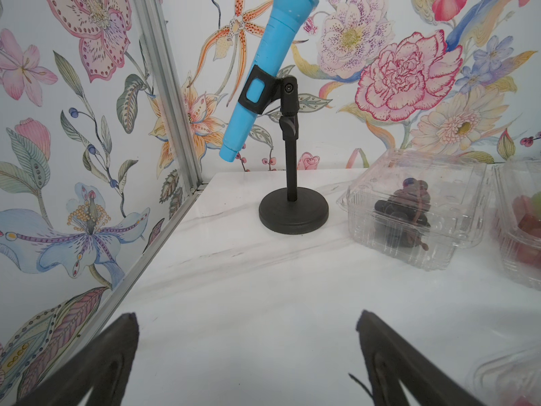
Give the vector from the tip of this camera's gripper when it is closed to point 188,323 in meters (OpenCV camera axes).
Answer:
(-0.076, 0.069, 0.135)

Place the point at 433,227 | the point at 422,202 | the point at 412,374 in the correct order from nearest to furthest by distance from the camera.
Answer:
the point at 412,374
the point at 433,227
the point at 422,202

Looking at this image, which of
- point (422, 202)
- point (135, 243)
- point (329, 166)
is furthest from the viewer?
point (329, 166)

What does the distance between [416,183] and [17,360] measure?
50.1 centimetres

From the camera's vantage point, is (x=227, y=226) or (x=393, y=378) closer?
(x=393, y=378)

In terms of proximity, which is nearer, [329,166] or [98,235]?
[98,235]

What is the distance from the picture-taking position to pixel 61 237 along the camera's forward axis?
269 millimetres

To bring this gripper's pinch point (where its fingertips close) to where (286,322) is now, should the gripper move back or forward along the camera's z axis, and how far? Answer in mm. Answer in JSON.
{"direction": "forward", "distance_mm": 132}

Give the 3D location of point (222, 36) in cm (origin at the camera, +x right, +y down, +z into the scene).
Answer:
(-9.0, -29.0, 40.9)

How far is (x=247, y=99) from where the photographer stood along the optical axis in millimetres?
284

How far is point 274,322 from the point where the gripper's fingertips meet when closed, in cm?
14.6

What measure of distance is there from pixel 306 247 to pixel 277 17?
25.5 cm

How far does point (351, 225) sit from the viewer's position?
1.003 ft

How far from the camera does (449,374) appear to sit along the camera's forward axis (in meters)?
0.189

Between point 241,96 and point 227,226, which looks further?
point 227,226

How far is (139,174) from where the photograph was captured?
40.1 centimetres

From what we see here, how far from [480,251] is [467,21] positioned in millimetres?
329

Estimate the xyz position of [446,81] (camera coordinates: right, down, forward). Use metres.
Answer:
(0.295, -0.194, 0.412)

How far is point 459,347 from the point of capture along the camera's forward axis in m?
0.205

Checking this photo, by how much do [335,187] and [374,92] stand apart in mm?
175

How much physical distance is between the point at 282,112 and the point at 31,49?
0.992 ft

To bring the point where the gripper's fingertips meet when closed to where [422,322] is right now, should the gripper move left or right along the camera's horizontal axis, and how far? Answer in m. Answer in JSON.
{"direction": "right", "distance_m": 0.145}

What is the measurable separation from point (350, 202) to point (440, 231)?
0.289 feet

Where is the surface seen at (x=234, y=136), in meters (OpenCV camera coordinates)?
(-0.052, -0.086, 0.307)

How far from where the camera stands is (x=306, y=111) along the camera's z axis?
46.1 centimetres

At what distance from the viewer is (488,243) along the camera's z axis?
0.298 meters

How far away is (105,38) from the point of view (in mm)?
326
